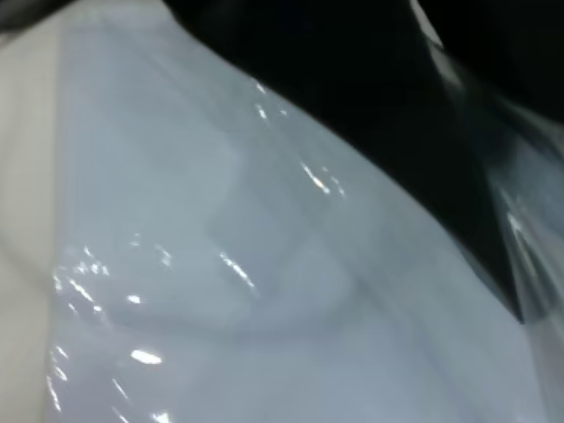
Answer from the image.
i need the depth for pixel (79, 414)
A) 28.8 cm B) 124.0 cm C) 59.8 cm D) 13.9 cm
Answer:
A)
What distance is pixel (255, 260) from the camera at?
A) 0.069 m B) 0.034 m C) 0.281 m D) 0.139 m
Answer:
C)
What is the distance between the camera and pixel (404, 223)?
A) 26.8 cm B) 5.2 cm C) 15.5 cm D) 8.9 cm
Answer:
A)
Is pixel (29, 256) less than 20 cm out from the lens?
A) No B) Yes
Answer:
A)
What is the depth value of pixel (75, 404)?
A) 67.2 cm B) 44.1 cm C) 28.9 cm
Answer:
C)
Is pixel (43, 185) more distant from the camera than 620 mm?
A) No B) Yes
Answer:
A)
